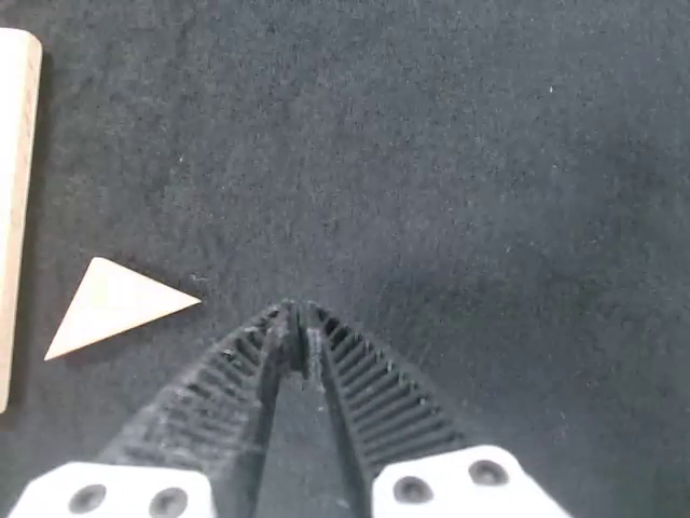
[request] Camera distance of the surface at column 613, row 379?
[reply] Its depth is about 17.8cm.
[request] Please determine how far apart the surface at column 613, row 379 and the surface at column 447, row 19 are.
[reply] Somewhere around 14.5cm.
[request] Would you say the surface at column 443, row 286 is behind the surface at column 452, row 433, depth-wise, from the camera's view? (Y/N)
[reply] Y
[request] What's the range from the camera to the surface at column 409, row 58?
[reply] Roughly 18.2cm from the viewpoint.
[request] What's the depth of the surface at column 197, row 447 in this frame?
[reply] The camera is 8.3cm from the surface at column 197, row 447.
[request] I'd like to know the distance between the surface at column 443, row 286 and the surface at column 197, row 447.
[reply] Roughly 11.3cm in a straight line.
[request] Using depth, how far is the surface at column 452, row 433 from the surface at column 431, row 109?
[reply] About 12.8cm, straight-line.
